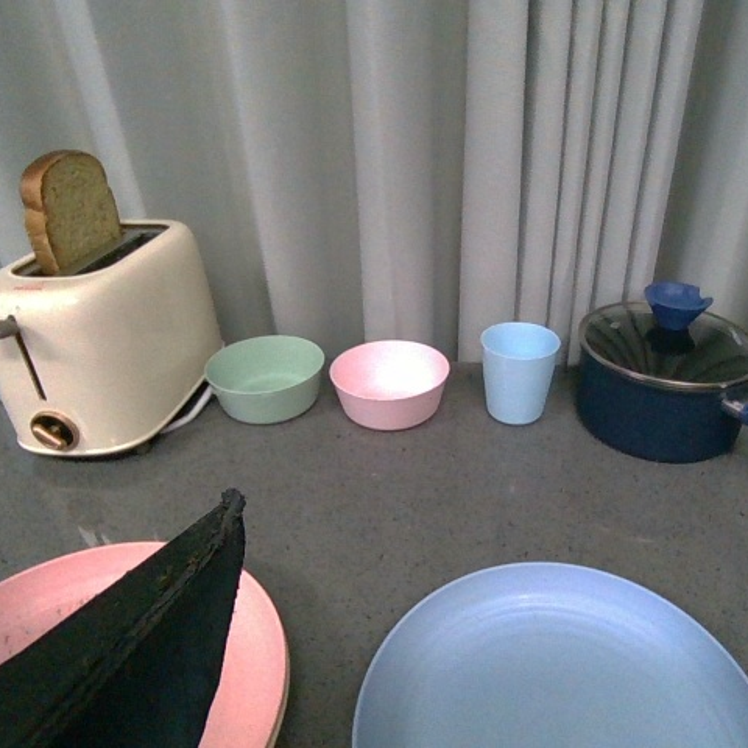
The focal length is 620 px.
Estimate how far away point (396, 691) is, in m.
0.347
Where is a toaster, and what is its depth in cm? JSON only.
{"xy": [97, 349], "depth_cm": 49.1}
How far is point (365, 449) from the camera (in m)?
0.563
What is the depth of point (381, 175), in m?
0.585
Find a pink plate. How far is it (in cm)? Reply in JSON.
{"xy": [3, 619], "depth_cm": 37.5}
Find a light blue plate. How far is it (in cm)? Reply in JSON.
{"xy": [527, 655], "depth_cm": 38.1}
